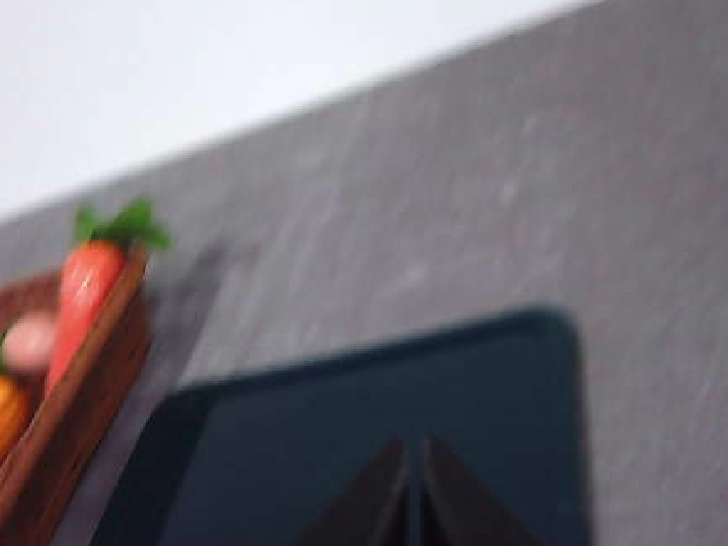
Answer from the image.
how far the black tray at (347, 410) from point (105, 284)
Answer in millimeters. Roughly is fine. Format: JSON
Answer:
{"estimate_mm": 207}
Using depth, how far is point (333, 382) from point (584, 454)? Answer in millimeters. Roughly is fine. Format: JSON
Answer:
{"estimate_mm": 157}
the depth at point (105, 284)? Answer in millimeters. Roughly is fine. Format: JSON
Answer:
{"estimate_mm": 517}
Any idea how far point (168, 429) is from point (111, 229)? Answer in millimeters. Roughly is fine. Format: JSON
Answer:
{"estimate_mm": 151}
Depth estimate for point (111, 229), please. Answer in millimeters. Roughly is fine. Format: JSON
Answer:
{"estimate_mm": 535}
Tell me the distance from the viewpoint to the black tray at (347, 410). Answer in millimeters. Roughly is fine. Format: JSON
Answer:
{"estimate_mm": 408}
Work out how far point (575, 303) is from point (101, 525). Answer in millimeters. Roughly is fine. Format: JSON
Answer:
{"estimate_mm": 286}
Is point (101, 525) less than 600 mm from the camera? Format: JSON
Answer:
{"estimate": true}
